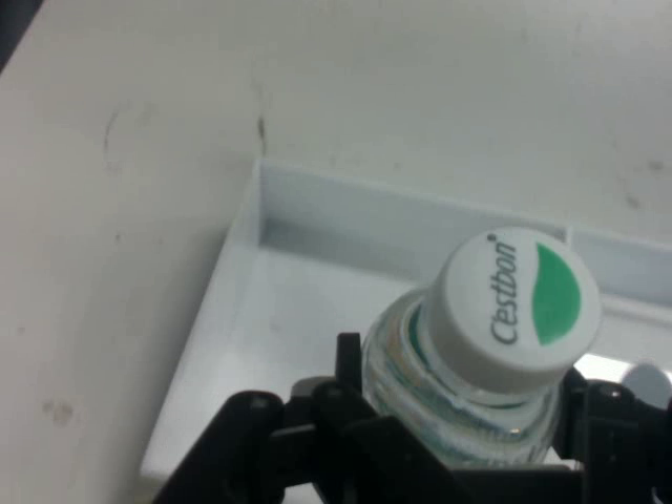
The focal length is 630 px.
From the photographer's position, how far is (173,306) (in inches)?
17.19

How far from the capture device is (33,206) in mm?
468

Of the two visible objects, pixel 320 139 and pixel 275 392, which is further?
pixel 320 139

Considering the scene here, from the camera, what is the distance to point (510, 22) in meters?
0.556

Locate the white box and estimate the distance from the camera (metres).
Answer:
[316, 221], 0.448 metres

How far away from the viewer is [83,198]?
47.1 cm

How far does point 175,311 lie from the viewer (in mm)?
435

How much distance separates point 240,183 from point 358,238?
10.1 centimetres

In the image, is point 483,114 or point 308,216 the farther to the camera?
point 483,114

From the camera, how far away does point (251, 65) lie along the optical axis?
52.9cm

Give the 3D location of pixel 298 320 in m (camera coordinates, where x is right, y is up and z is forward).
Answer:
(-0.026, -0.048, 0.433)

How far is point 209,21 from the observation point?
549 mm

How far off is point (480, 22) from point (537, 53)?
0.056 metres

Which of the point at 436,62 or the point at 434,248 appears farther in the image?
the point at 436,62

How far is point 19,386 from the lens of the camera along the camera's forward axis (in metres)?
0.411

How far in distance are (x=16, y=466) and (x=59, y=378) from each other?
5.7 centimetres

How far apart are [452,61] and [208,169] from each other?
0.733ft

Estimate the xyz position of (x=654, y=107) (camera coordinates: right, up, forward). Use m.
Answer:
(0.257, 0.116, 0.518)
